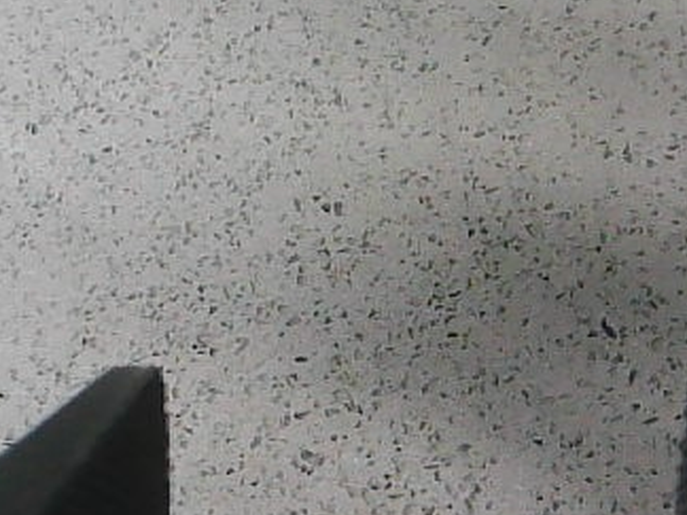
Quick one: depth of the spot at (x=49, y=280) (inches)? 12.1 in, roughly.
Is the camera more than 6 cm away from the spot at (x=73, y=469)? Yes
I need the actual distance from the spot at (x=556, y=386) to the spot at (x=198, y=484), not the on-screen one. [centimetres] It comes to 9.5 cm.
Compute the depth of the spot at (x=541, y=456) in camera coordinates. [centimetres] Around 25.8 cm.
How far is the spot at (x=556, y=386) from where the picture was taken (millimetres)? Its depth is about 264 mm.
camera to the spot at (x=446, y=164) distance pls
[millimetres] Depth: 294 mm.
